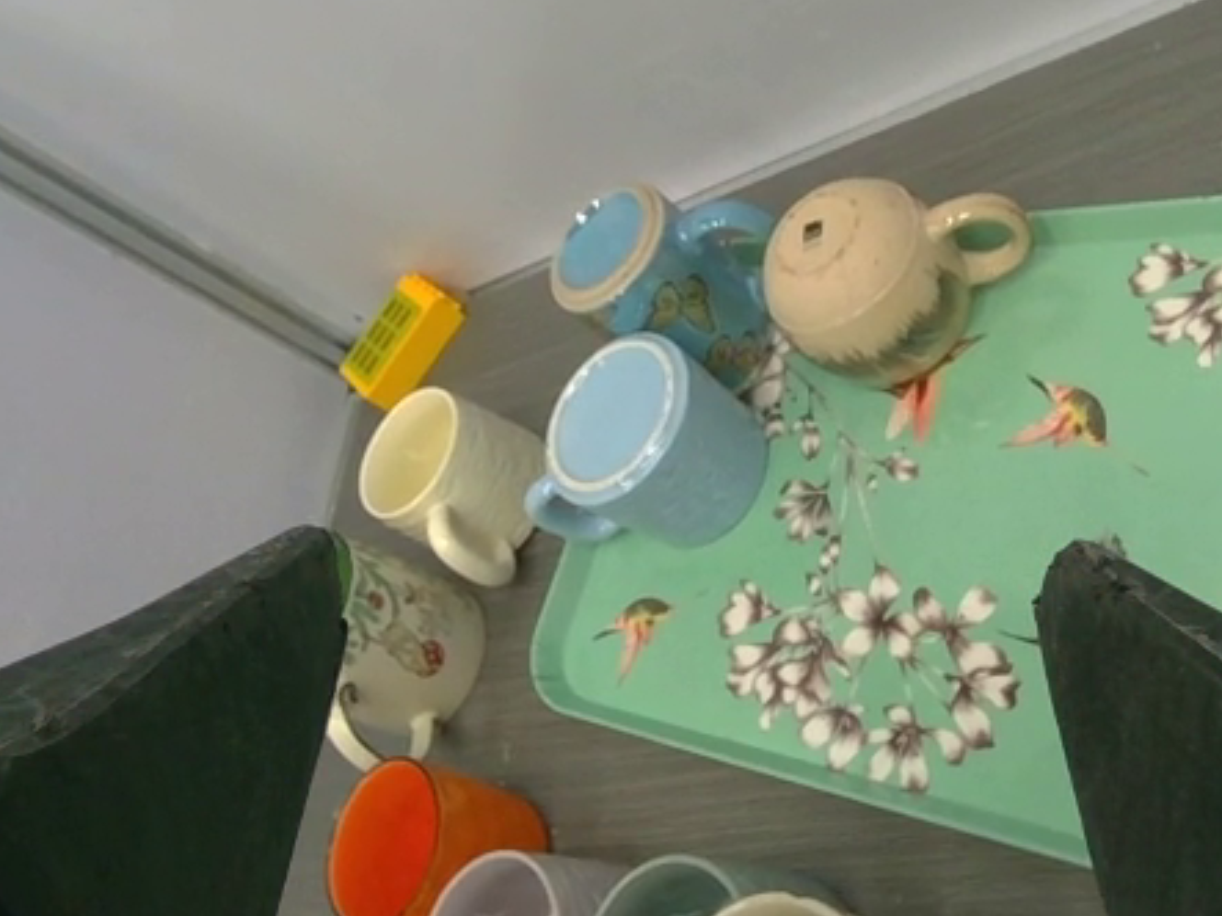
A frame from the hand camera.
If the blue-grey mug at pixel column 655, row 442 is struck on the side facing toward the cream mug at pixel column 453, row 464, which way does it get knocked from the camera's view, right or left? right
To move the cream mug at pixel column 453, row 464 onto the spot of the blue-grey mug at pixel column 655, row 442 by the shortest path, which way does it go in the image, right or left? right
